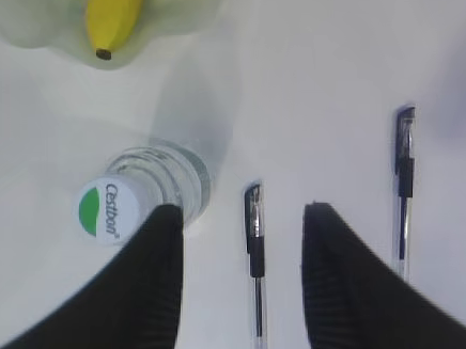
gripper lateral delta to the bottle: 4.5cm left.
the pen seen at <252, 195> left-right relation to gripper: Right.
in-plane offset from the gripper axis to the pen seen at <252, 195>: 1.0cm right, 13.6cm down.
